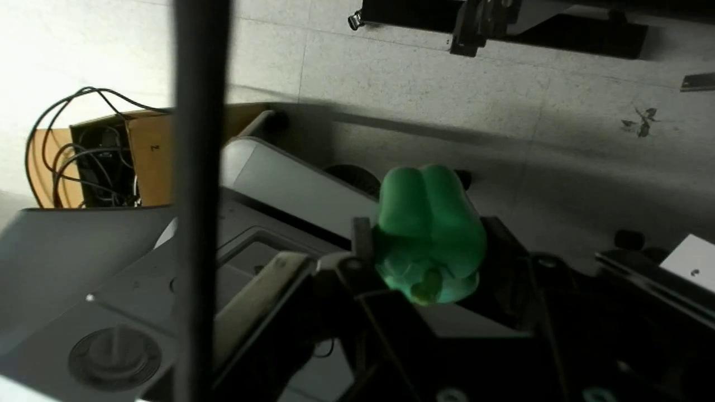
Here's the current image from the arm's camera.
The pepper at (429, 224) is at a depth of 15 centimeters.
The point at (554, 163) is at a depth of 106 centimeters.
The point at (52, 331) is at a depth of 28 centimeters.
